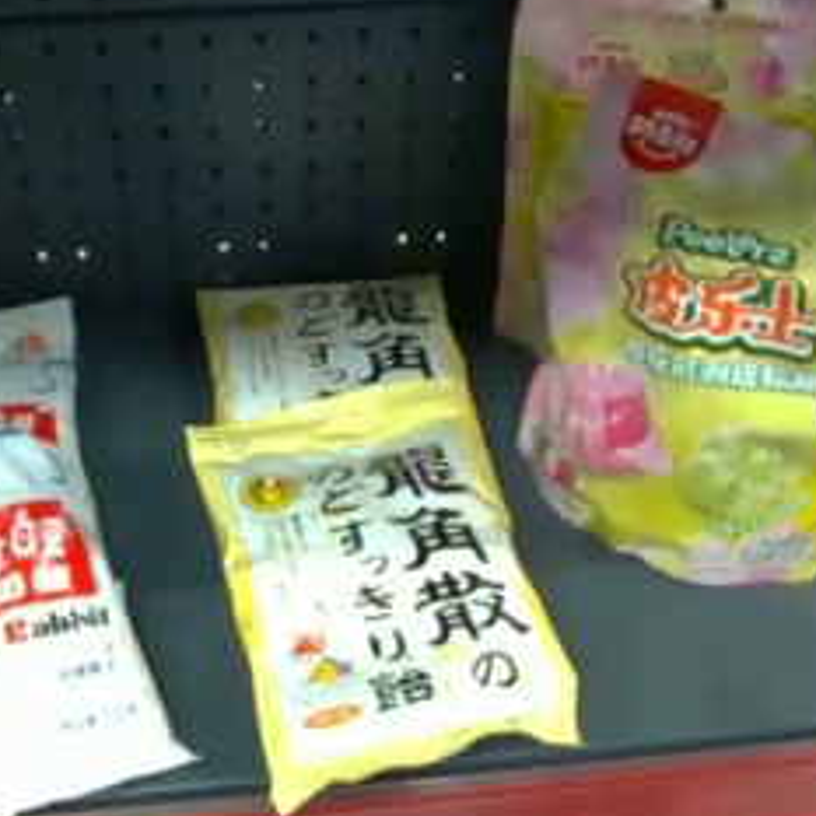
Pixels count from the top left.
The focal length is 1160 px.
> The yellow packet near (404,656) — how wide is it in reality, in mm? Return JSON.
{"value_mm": 117}
